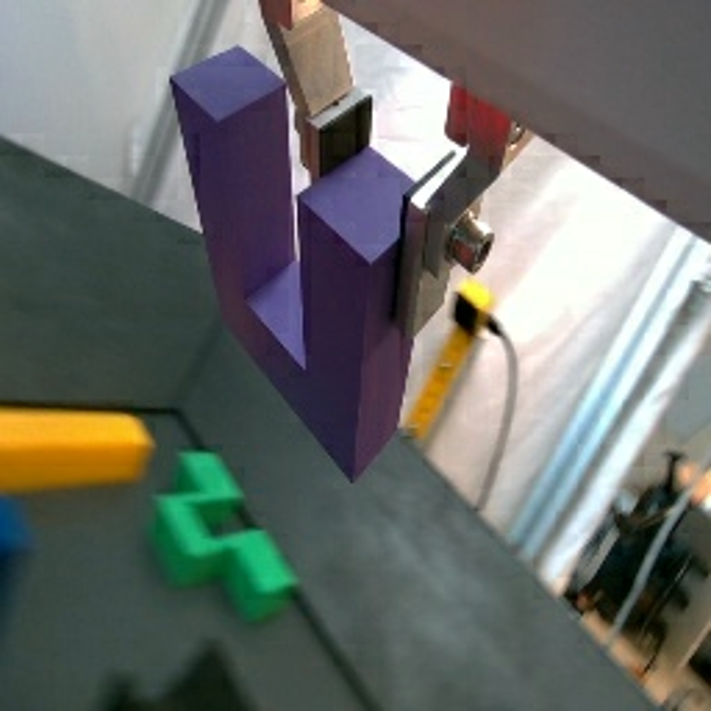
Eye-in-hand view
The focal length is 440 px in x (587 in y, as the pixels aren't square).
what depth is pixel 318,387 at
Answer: 171 millimeters
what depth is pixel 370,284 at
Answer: 120 millimeters
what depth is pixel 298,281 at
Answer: 200 millimeters
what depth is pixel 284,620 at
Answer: 444 millimeters
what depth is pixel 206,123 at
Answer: 149 millimeters
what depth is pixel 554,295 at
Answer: 556 millimeters
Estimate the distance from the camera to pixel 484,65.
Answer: 71 millimeters
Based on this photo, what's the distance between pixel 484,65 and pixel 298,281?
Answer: 137 millimeters
